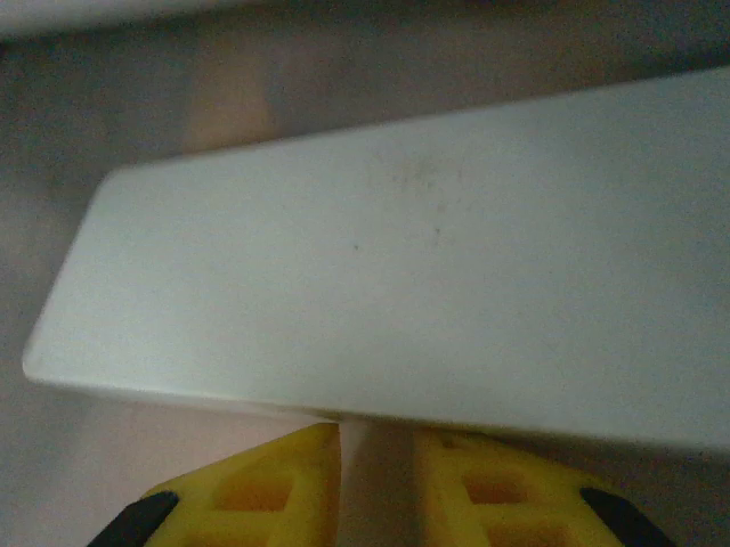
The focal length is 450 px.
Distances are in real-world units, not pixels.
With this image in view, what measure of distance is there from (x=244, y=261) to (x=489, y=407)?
64 mm

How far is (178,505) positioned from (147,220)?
9.0 cm

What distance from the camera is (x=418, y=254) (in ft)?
0.314

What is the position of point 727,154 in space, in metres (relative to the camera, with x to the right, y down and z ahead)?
(0.066, -0.023, 0.082)

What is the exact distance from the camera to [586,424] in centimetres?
7.3

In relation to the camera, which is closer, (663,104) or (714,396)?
(714,396)

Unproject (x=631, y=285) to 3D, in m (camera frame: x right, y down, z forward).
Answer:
(0.047, 0.001, 0.079)

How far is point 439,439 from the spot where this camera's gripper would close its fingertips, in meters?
0.019

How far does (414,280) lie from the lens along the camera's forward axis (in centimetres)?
9.3

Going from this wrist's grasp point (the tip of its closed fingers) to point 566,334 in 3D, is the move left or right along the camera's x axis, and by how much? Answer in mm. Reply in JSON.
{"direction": "right", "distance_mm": 33}

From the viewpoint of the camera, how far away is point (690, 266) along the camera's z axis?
77 millimetres

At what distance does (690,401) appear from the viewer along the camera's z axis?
0.226ft

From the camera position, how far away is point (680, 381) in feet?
0.230

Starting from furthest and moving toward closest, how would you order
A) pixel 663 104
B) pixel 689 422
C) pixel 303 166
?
pixel 303 166
pixel 663 104
pixel 689 422

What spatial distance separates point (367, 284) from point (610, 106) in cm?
6.4

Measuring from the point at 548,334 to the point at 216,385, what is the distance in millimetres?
69

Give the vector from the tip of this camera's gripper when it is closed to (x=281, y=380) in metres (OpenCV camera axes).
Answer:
(-0.019, -0.013, 0.000)

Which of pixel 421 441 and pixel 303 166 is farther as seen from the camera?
pixel 303 166

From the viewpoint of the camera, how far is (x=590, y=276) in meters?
0.082

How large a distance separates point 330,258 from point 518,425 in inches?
2.01

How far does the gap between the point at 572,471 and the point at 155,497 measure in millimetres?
61

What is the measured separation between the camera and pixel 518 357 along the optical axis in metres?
0.080

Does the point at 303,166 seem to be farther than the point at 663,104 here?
Yes

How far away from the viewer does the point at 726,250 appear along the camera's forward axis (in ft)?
0.247

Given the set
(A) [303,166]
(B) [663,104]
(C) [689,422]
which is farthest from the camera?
(A) [303,166]

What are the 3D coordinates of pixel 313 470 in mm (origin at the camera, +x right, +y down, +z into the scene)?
(-8, 30, 69)

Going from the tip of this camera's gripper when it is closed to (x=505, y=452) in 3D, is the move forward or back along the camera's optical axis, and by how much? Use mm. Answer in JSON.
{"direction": "back", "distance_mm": 20}
